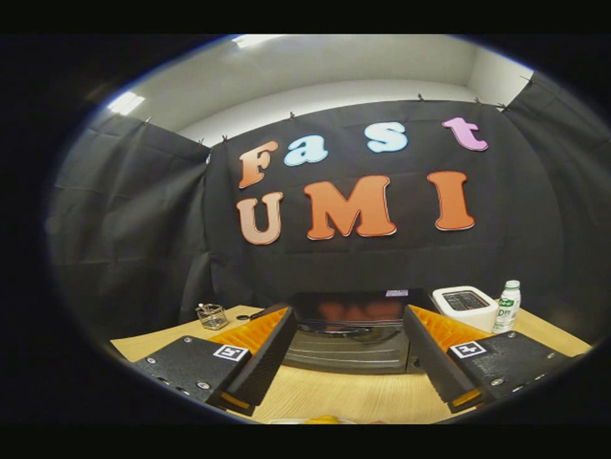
The camera is separated from the point at (194,342) by 7 cm.
Between the point at (229,382) and the point at (263,354), the distance is 3 cm.
The distance separating the point at (194,342) and the point at (254,365) is roughly 4 cm.
The distance from the camera to the point at (229,382) is 5 cm.
The point at (263,354) sits 8 cm from the camera.
Looking through the camera, the point at (424,336) is about 8 cm away.
From the lens, the point at (218,362) is about 6 cm away.
